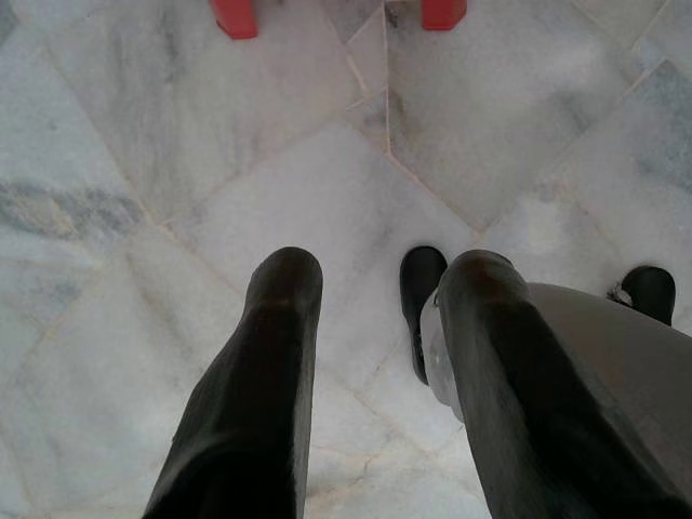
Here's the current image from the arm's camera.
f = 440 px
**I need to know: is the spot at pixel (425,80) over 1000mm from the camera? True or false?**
false

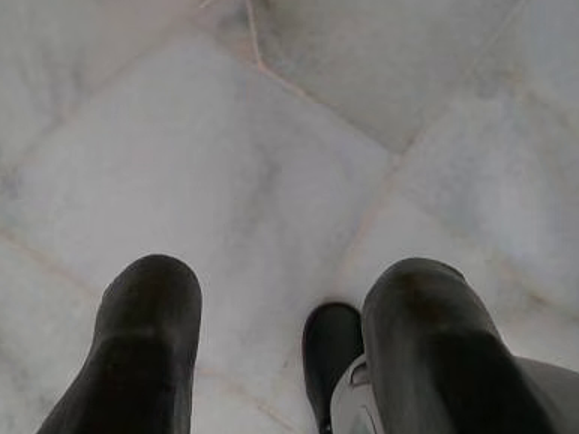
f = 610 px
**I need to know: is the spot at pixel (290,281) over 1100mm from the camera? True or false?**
false

